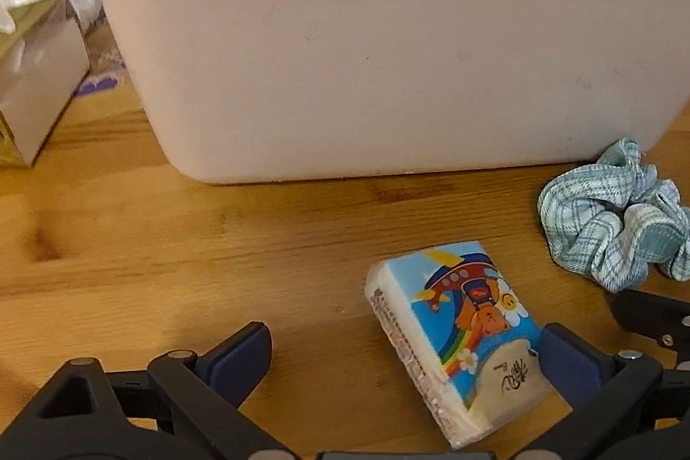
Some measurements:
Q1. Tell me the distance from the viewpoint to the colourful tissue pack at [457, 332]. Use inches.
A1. The colourful tissue pack at [457, 332] sits about 5.4 in away.

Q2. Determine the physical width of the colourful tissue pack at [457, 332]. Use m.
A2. Close to 0.044 m.

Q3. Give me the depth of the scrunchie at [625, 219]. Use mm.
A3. The depth is 183 mm.

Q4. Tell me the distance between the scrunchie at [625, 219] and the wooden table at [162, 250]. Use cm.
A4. That's roughly 20.2 cm.

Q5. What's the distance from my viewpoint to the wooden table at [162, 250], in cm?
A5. Estimated at 17.8 cm.

